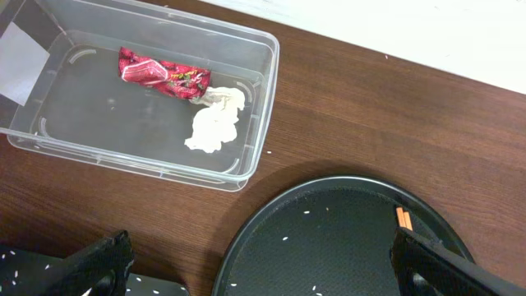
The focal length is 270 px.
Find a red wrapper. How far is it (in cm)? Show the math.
Position in the image: (182, 80)
Edges: (118, 64), (206, 87)
Size in pixels = √((206 - 118)² + (87 - 64)²) = 91 px
Physical size ≈ 13.3 cm
Depth = focal length · physical size / size in pixels = 270 · 13.3 / 91 = 39.5 cm
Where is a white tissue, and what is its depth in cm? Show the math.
Position in the image: (223, 99)
Edges: (210, 152), (219, 87)
Size in pixels = √((219 - 210)² + (152 - 87)²) = 66 px
Physical size ≈ 9.2 cm
Depth = focal length · physical size / size in pixels = 270 · 9.2 / 66 = 37.6 cm
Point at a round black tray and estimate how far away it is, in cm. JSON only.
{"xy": [311, 245], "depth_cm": 35.9}
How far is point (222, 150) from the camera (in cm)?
38.1
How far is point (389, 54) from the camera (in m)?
0.476
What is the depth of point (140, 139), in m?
0.374
